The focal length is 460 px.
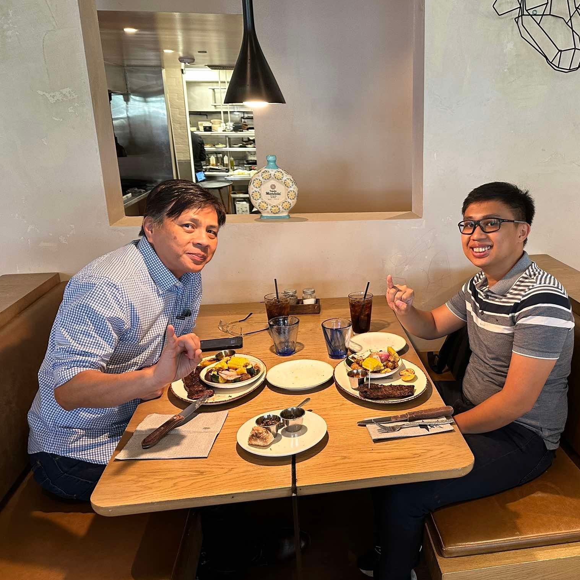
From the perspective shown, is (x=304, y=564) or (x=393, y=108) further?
(x=393, y=108)

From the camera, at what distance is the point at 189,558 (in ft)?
4.07

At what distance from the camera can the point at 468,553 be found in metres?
1.16

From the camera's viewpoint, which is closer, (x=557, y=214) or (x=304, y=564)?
(x=304, y=564)

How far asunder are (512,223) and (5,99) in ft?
6.30

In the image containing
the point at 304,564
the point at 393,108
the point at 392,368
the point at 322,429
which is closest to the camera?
the point at 322,429

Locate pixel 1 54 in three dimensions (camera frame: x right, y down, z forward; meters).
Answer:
(-1.11, -0.91, 1.79)

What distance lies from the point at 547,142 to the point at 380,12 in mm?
2089

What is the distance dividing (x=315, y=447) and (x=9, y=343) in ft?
3.40

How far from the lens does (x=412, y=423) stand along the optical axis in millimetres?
1125

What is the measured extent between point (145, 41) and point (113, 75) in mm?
1518

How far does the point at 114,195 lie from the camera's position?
2.06 m

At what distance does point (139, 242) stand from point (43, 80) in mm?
980

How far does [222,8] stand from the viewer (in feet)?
10.2

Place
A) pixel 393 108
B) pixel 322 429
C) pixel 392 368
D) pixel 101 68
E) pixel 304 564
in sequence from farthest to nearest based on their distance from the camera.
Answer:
pixel 393 108 → pixel 101 68 → pixel 304 564 → pixel 392 368 → pixel 322 429

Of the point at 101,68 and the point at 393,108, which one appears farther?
the point at 393,108

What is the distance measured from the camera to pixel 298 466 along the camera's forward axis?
1005mm

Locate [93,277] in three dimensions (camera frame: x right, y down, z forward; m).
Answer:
(-0.51, -0.03, 1.19)

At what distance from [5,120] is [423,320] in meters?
1.80

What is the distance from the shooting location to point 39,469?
1.32 meters

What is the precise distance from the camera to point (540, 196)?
2065 millimetres

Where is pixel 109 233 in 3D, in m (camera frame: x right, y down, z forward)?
(-0.78, -0.24, 2.01)

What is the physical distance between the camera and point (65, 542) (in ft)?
3.88
